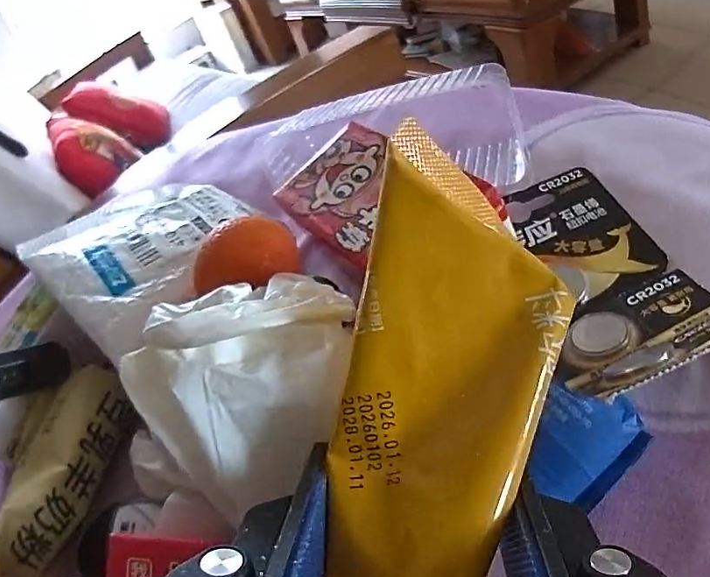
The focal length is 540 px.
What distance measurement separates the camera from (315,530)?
0.299 ft

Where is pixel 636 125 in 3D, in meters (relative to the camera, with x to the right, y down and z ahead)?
(0.134, -0.082, 0.229)

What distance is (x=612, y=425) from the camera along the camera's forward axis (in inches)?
5.16

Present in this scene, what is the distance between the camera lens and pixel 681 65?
1623 millimetres

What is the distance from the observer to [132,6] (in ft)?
9.264

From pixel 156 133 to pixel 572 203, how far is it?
1.568 meters

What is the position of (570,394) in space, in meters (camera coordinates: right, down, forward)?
(0.060, 0.029, 0.142)

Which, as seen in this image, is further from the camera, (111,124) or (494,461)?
(111,124)

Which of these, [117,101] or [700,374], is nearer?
[700,374]

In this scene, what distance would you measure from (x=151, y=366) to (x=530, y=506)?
100mm

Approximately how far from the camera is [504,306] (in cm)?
10.2

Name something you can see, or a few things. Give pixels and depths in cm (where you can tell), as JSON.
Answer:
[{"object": "white plastic bag", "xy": [238, 377], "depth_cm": 13.0}, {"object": "clear plastic lid", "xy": [456, 95]}, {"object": "white pouch", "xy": [124, 263], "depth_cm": 20.4}, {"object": "yellow foil packet", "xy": [430, 411], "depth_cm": 10.0}, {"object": "orange", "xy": [248, 259]}]

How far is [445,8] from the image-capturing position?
61.79 inches

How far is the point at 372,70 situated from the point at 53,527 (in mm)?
938

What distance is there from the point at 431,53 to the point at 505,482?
2.094m

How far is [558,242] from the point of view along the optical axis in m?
0.195

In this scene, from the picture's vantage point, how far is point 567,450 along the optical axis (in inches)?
5.25

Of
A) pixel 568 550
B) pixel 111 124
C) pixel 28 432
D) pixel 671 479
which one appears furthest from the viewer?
pixel 111 124
